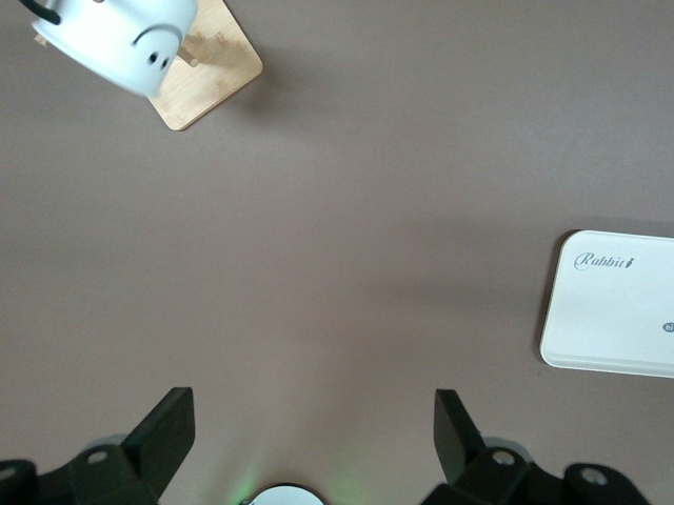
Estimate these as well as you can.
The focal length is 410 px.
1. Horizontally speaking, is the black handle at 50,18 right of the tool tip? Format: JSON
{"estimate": false}
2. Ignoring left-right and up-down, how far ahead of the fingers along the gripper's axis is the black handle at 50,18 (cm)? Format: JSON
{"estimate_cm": 13.3}
